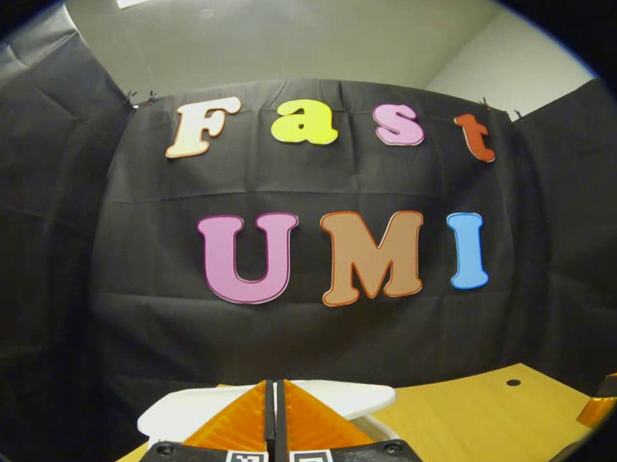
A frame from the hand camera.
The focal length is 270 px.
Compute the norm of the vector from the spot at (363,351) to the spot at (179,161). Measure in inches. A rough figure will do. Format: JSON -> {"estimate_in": 37}
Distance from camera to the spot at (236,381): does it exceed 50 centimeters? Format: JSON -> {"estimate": true}
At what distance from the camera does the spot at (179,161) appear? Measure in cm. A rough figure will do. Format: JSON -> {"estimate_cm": 79}
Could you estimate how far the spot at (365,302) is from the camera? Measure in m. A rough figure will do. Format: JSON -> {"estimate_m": 0.72}
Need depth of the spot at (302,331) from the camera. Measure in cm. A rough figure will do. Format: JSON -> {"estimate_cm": 69}
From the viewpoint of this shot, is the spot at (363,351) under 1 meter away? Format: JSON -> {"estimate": true}
